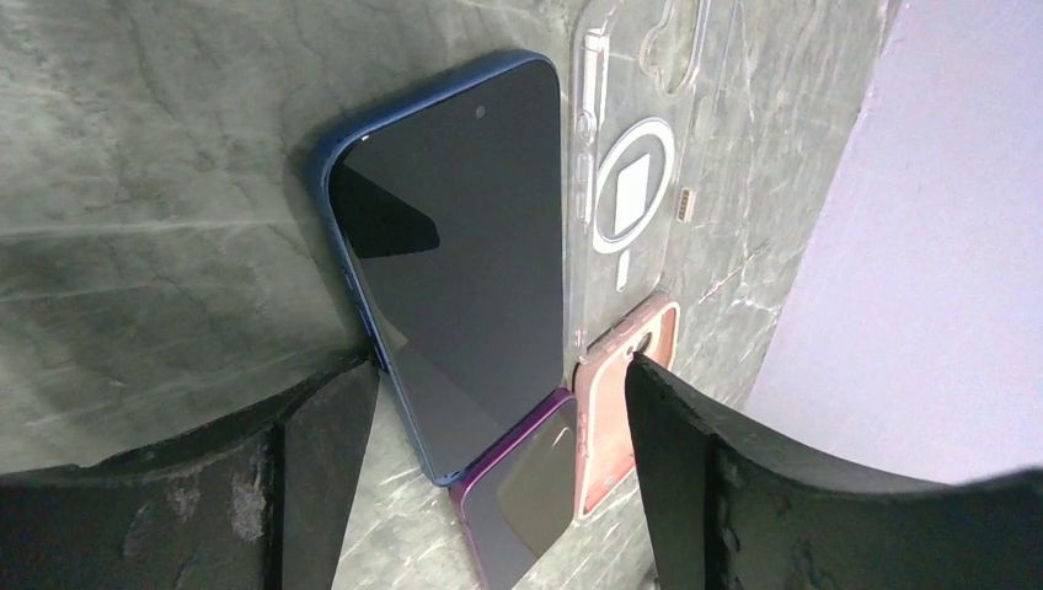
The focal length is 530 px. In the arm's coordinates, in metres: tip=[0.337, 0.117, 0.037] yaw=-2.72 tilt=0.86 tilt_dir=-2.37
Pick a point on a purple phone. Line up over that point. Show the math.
Purple phone: at (512, 497)
Going straight down, the gripper lands at: (453, 331)
Gap right in the picture ~ 0.028 m
Gap up in the picture ~ -0.116 m
Picture right, in the arm's axes = (cos(yaw), sin(yaw)) = (cos(-2.72), sin(-2.72)) = (-0.912, -0.409)
Picture up, in the arm's axes = (-sin(yaw), cos(yaw)) = (0.409, -0.912)
Move = gap right * picture right + gap up * picture up = 0.028 * (-0.912, -0.409) + (-0.116) * (0.409, -0.912) = (-0.073, 0.094) m
Target = tip + move = (0.337, 0.117) + (-0.073, 0.094) = (0.264, 0.211) m
Distance to move = sqrt((-0.073)**2 + 0.094**2) = 0.119 m
Lined up already (within 0.02 m)? 0.119 >= 0.02, so no
